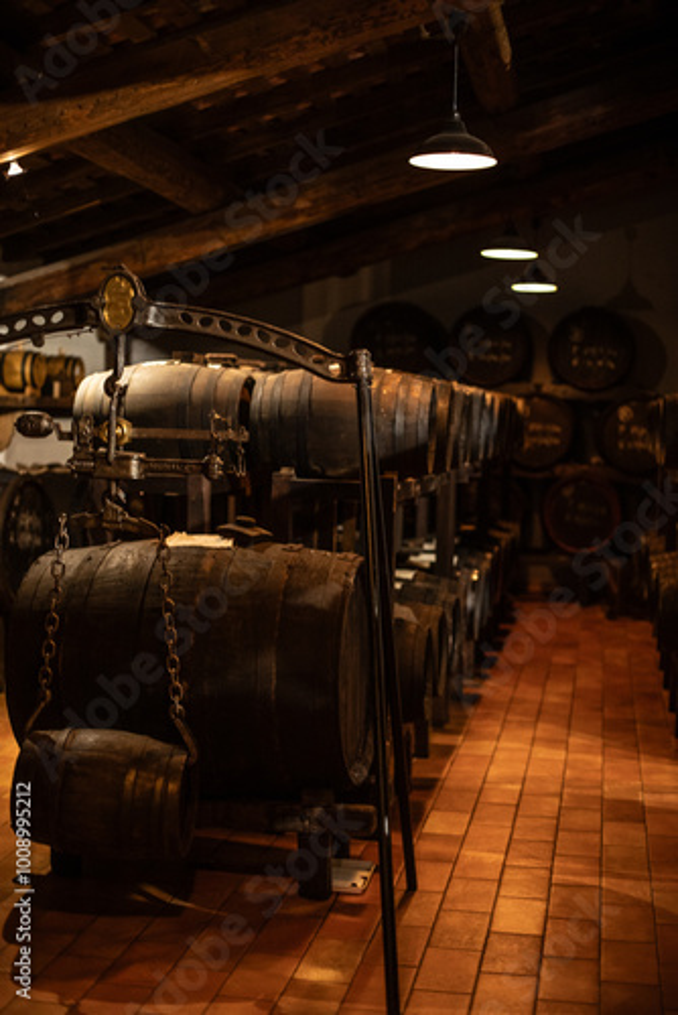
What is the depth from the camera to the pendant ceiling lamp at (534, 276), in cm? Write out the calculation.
Edges: (510, 286), (558, 286)
True size across the view ~ 36.1 cm
Size in pixels = 558 - 510 = 48 px
Focal length ~ 1250 px
Depth = focal length * true size / size in pixels = 1250 * 36.1 / 48 = 940.1 cm
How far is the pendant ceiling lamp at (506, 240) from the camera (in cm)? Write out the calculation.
Edges: (479, 251), (537, 252)
True size across the view ~ 38.0 cm
Size in pixels = sqrt((537 - 479)**2 + (252 - 251)**2) = 58 px
Depth = focal length * true size / size in pixels = 1250 * 38.0 / 58 = 819.0 cm
